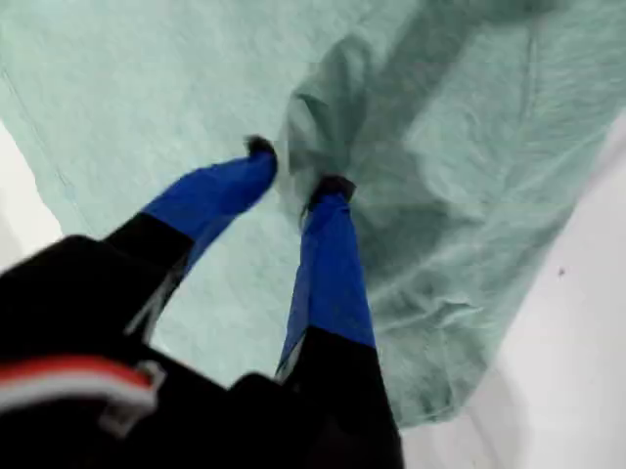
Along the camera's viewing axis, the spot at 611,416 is 24 cm out.
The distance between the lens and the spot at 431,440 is 29 cm.
